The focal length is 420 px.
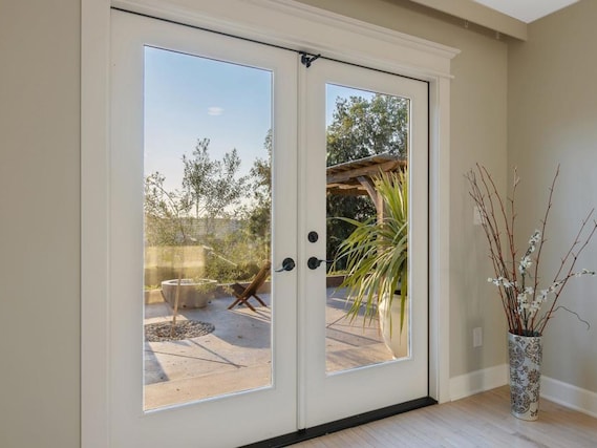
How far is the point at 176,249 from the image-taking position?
2.02 m

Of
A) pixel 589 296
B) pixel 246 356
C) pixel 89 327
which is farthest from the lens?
pixel 589 296

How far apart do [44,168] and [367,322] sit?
185cm

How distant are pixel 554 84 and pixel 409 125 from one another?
1.05 meters

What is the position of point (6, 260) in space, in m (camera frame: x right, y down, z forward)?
(-1.11, 0.14, 1.63)

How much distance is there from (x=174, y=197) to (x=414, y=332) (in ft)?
5.65

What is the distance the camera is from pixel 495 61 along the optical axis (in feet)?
9.84

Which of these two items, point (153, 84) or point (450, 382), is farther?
point (450, 382)

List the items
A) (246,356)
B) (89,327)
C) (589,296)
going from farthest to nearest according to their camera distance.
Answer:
1. (589,296)
2. (246,356)
3. (89,327)

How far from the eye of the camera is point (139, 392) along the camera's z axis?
191 cm

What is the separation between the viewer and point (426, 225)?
9.02 ft

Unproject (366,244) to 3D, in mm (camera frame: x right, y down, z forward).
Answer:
(416, 127, 2547)

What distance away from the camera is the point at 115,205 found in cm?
187

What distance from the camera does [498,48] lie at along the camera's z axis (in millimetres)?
3007

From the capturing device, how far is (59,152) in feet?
5.60

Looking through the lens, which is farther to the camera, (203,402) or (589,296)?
(589,296)

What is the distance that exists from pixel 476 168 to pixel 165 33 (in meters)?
2.15

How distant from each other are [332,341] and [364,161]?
109cm

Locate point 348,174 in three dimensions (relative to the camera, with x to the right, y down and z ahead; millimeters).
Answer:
(300, -293, 2484)

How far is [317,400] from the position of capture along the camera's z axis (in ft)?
7.69

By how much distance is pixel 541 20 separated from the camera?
9.34ft

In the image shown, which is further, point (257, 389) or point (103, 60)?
point (257, 389)

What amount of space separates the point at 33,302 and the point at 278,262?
1.10 meters
